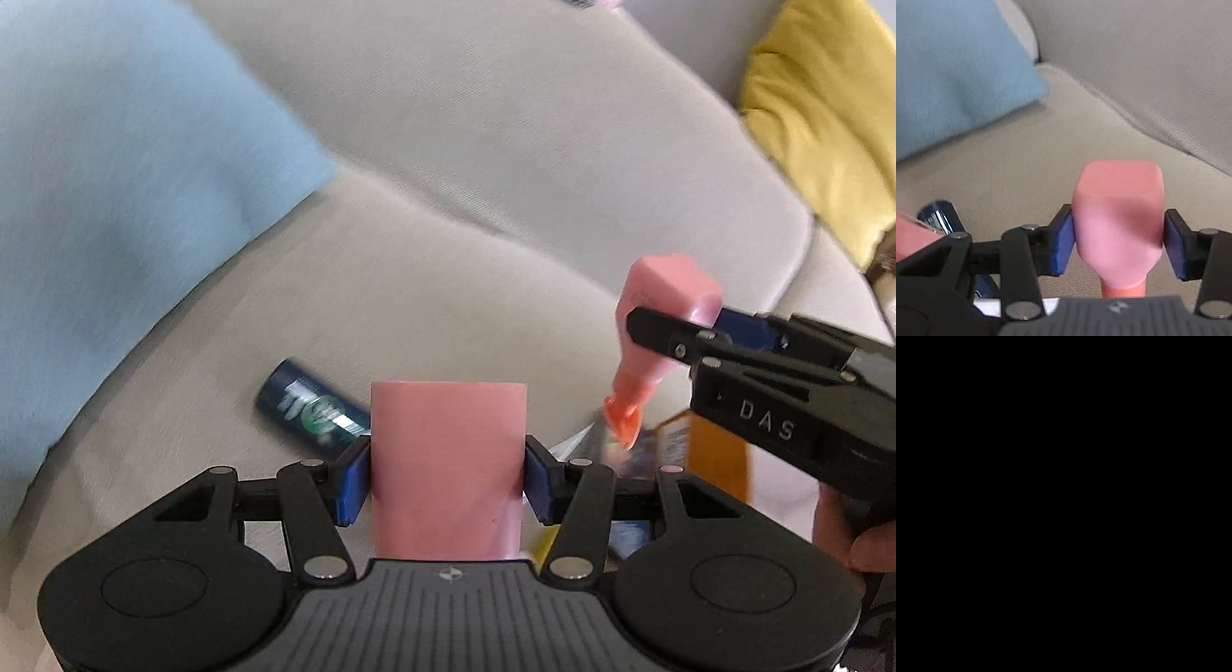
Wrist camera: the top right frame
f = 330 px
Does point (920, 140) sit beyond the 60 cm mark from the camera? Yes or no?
no
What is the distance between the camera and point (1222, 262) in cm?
7.3
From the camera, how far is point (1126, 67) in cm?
41.1
